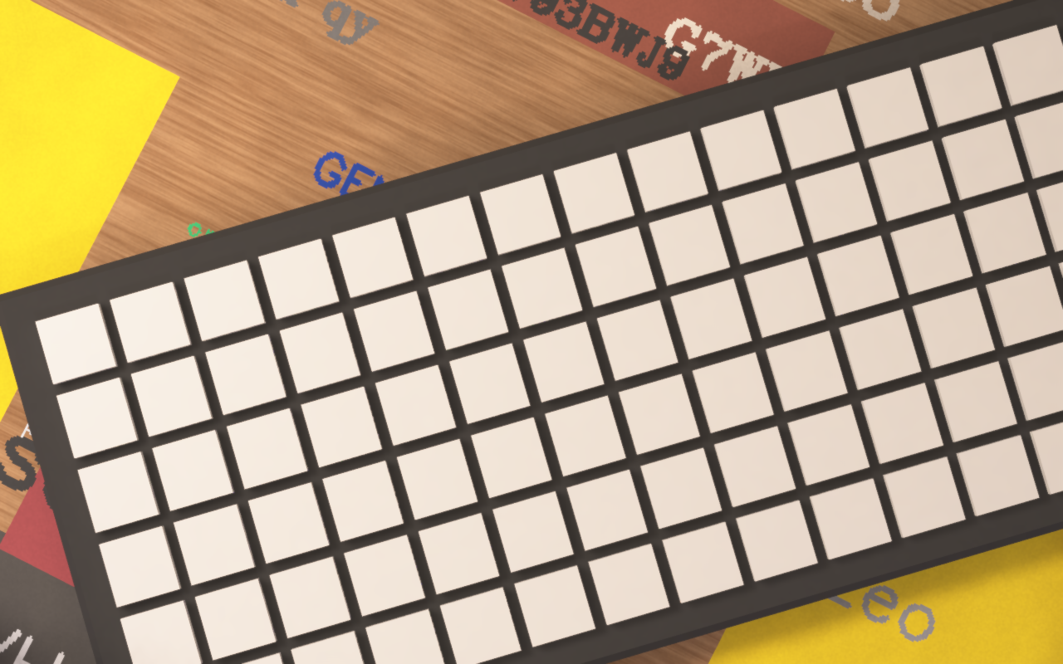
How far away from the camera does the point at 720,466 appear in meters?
0.621

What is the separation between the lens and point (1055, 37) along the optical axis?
2.046ft

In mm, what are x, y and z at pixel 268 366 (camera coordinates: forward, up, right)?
(618, -8, -65)

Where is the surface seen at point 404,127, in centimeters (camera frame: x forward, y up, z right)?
(63.8, 5.2, -3.2)

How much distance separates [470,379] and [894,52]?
0.134 m

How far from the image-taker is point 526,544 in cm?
61.7

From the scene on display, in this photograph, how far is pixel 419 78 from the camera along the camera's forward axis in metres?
0.639

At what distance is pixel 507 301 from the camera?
2.042 feet

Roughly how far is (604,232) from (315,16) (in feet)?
0.305

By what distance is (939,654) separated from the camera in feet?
2.080

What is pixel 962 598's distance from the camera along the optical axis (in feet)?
2.082

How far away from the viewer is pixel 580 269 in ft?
2.044

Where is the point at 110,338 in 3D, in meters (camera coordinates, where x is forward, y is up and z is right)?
(0.621, -0.002, -0.104)

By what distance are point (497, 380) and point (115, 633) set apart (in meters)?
0.113

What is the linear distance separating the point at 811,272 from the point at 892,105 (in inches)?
1.81

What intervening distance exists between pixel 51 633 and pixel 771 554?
18.2 centimetres

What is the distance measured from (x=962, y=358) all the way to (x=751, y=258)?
2.27 inches

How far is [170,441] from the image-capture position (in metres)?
0.620
